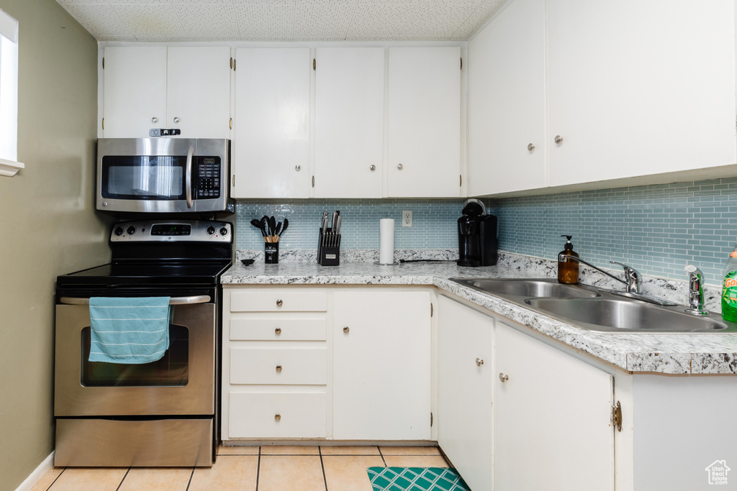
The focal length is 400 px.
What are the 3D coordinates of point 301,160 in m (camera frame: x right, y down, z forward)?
(-0.36, -0.47, 2.22)

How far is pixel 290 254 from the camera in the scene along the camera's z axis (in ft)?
8.20

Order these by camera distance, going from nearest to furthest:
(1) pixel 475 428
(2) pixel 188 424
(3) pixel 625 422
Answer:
(3) pixel 625 422, (1) pixel 475 428, (2) pixel 188 424

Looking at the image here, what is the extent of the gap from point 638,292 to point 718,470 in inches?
28.9

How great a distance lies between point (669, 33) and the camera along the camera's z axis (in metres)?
1.01

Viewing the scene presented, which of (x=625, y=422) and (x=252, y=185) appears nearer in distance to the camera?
(x=625, y=422)

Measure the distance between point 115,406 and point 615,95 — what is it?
226 centimetres

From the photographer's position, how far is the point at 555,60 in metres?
1.45

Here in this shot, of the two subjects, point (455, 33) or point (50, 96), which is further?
point (455, 33)

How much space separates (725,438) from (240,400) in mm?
1763

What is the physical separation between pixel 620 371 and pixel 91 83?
258cm

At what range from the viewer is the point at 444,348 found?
184 cm

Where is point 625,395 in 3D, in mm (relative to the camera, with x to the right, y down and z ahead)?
(531, 311, 838)

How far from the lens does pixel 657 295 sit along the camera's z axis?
1397mm

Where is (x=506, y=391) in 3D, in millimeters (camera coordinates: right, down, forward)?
(443, 469, 1300)

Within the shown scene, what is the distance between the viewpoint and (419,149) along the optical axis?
2.24m

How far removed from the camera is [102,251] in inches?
88.1

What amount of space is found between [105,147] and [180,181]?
416 mm

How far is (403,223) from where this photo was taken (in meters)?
2.58

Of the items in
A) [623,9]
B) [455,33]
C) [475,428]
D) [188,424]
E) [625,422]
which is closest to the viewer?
[625,422]

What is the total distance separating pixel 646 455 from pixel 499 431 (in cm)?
57

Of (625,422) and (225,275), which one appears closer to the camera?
(625,422)

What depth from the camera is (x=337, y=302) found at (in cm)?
194
